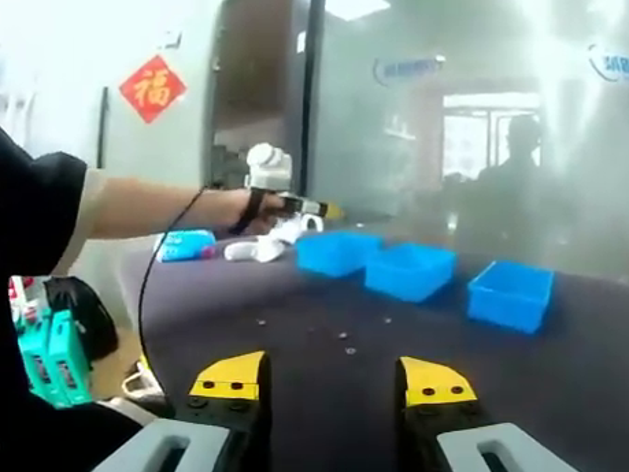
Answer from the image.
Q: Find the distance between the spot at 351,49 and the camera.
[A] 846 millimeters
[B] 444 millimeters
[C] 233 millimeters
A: [A]
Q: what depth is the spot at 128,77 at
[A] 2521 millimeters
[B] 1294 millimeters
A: [B]
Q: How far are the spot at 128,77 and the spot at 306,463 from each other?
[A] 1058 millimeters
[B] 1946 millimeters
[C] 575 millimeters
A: [B]
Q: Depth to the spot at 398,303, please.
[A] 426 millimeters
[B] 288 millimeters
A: [A]
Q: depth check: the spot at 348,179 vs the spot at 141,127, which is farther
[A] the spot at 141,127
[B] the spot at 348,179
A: [A]
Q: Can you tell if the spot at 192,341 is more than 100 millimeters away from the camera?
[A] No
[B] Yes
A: [B]
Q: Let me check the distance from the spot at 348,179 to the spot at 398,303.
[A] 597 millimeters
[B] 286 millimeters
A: [A]
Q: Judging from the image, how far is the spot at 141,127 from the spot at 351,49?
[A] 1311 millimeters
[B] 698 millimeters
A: [A]
